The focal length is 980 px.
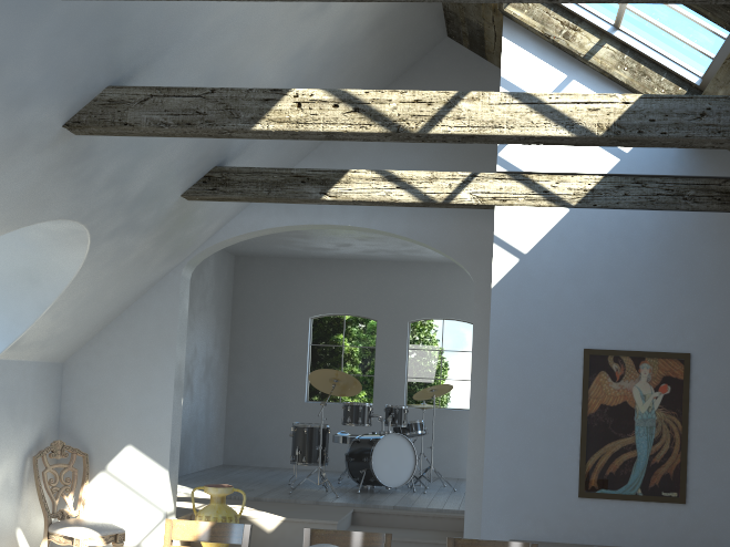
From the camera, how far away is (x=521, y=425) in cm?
689

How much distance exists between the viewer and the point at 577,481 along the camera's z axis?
6.79 metres

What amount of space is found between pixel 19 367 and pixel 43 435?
763mm

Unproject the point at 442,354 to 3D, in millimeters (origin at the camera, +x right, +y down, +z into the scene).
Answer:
(1075, 1129, 13535)

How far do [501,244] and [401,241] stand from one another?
4.71 m

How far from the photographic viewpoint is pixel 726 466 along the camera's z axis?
6.65 meters

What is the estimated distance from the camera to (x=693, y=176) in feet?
22.8

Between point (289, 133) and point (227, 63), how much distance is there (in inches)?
44.3

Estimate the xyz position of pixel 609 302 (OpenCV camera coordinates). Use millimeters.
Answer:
(1734, 208, 6895)

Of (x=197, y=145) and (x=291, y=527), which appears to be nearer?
(x=197, y=145)

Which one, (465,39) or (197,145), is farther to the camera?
(465,39)

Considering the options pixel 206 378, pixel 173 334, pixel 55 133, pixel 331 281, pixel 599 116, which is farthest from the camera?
pixel 331 281

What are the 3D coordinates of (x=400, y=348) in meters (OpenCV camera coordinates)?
(0.49, 1.03, 13.52)

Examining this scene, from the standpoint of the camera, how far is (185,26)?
554 centimetres

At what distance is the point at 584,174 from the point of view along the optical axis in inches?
279

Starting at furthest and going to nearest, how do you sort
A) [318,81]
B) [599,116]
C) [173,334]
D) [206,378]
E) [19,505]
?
[206,378]
[173,334]
[19,505]
[318,81]
[599,116]

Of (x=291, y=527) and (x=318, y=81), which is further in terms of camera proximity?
(x=291, y=527)

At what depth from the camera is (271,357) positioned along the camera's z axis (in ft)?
45.2

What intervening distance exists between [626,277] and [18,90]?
13.6ft

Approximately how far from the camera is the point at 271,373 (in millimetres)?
13742

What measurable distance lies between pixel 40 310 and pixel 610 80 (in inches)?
179

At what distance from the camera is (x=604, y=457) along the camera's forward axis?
22.2 feet

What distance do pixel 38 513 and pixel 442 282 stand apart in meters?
6.74
